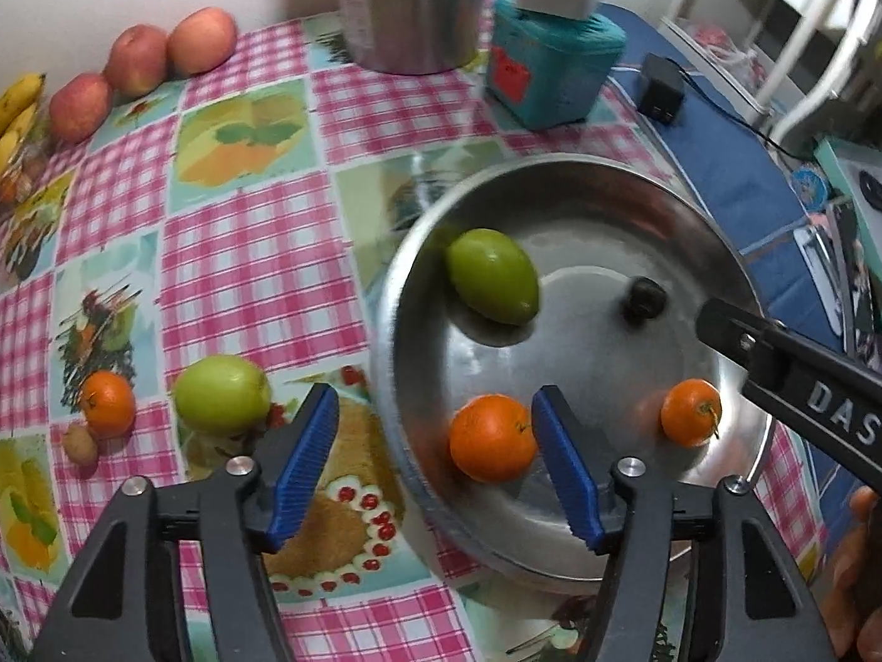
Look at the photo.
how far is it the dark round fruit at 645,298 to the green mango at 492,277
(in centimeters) approximately 9.2 cm
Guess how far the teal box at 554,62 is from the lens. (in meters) approximately 0.204 m
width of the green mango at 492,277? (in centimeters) approximately 3.9 cm
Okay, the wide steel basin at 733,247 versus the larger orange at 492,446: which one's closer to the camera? the larger orange
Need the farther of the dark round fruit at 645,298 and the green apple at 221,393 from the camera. the dark round fruit
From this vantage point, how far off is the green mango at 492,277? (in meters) approximately 0.177 m
